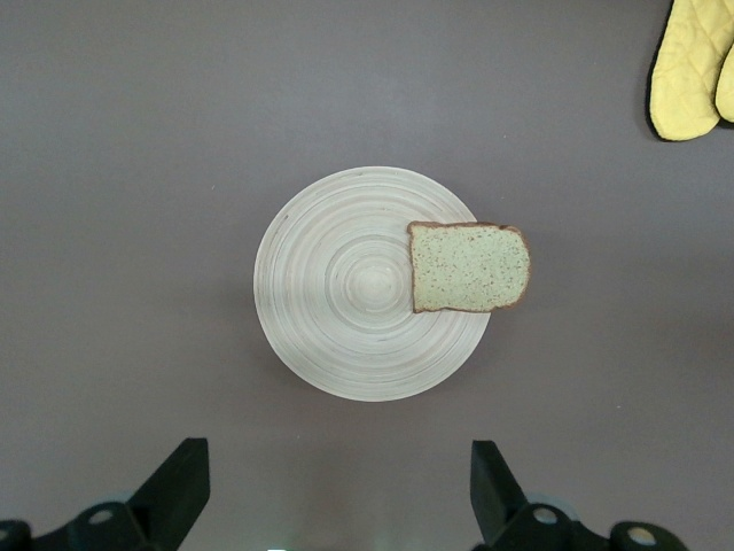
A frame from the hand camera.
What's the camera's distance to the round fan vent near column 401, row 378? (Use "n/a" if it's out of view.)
n/a
